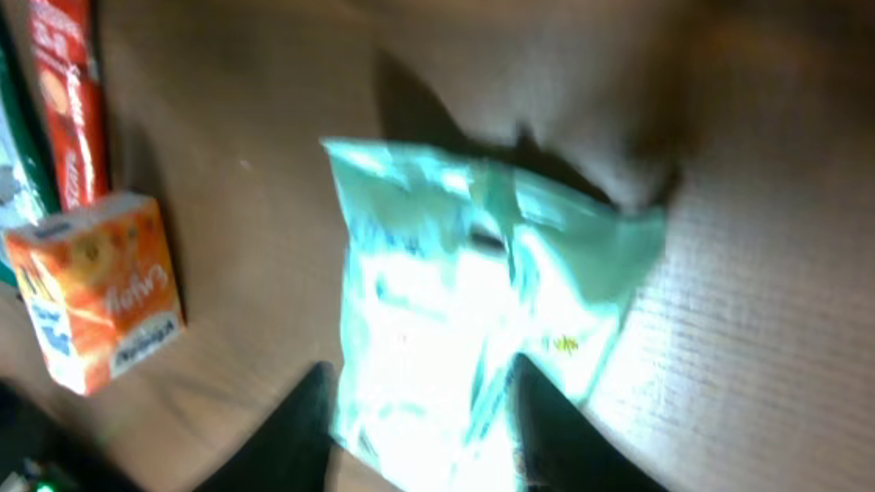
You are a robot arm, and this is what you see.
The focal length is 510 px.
In the gripper's frame, the pale green packet near (x=497, y=264) sits relative to its pointing line, up or down, at 1.3 cm up.
Depth-wise, along the approach, the pale green packet near (x=497, y=264) lies in front of the fingers by 2.8 cm.
The sideways correction needed to align the end effector with the pale green packet near (x=497, y=264) is 2.0 cm to the right.
